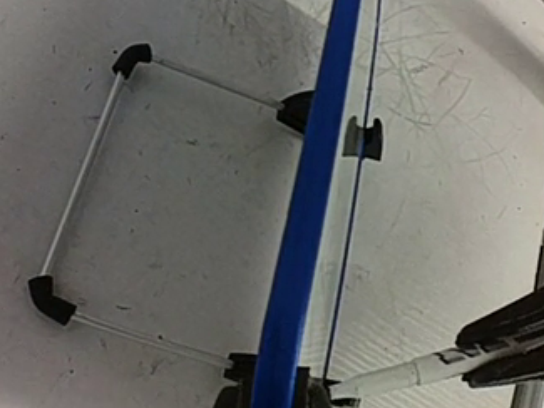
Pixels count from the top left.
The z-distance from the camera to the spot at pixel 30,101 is 27.9 centimetres.
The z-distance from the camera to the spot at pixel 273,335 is 8.3 centimetres.
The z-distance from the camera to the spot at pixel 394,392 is 32.3 centimetres.
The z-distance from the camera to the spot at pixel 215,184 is 31.6 centimetres.
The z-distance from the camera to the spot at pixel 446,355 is 18.4 centimetres.
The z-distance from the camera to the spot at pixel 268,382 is 8.3 centimetres.
